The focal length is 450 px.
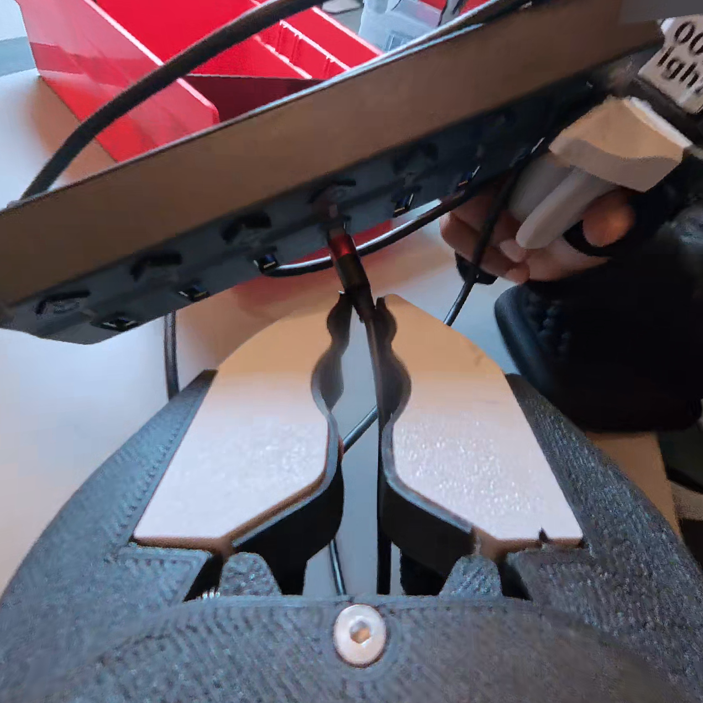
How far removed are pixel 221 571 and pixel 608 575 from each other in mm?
52

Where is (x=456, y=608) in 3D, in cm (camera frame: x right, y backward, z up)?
(1.3, -5.3, -3.0)

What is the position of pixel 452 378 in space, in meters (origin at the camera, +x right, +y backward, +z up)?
(0.021, -0.093, -0.006)

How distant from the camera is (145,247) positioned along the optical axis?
0.320ft

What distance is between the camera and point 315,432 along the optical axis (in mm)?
81

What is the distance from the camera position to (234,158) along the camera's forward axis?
0.321 feet

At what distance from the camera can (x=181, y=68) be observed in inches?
4.07

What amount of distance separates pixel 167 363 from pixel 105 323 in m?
0.11

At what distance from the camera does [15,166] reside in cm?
29.0

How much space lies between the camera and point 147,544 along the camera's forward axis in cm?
6.5

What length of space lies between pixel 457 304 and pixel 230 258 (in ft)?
0.54

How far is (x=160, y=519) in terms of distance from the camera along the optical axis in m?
0.07

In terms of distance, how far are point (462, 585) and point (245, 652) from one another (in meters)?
0.03

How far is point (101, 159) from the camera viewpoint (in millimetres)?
321

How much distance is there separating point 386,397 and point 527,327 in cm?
24.7

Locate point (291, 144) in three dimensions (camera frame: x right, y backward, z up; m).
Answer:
(-0.013, -0.098, 0.047)

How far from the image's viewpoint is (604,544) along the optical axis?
0.06 m
